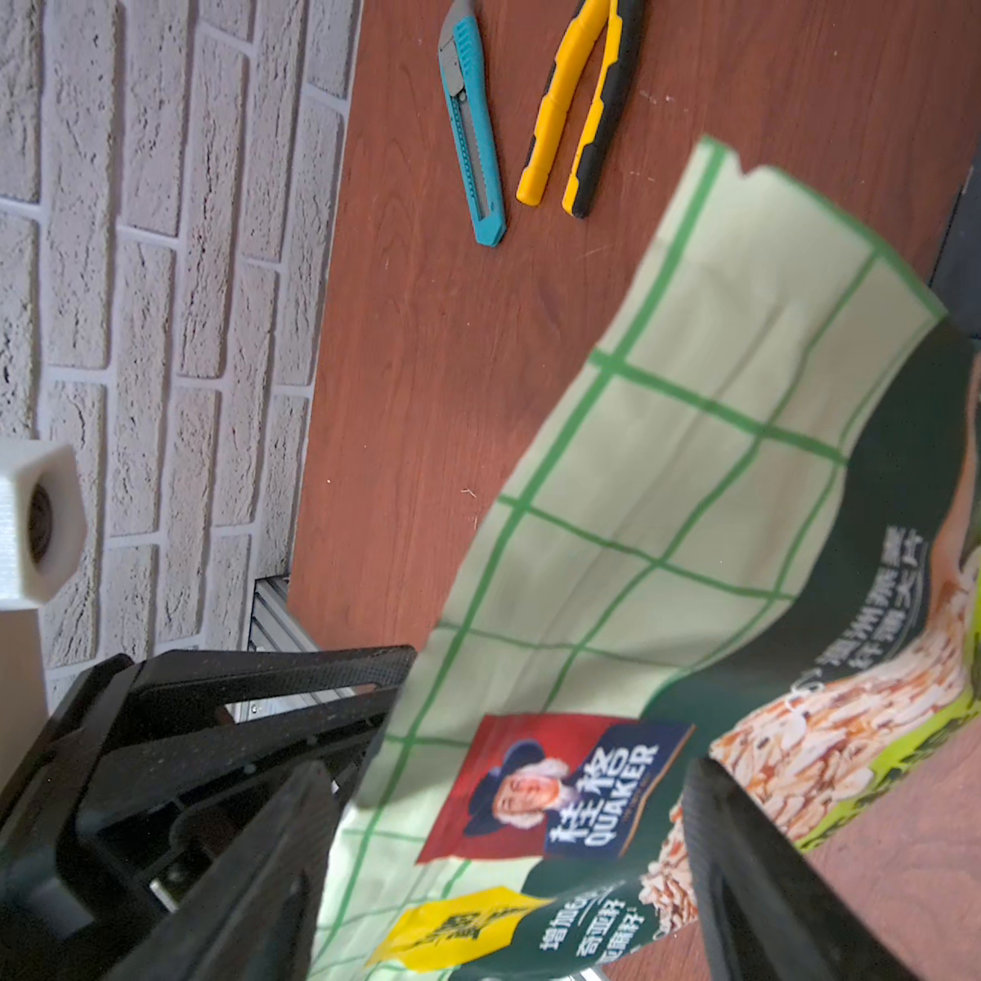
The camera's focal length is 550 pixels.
Operator: how to center the jaws on the teal utility knife near x=474, y=145? left or right, up or down, how much
A: left by 1.1in; up by 4.4in B: right by 1.1in; down by 4.4in C: left by 1.1in; down by 4.4in D: right by 1.1in; up by 4.4in
Robot: A
Operator: Distance the end effector must still advance to come level with the red logo near x=563, y=792?
Robot: 0.4in
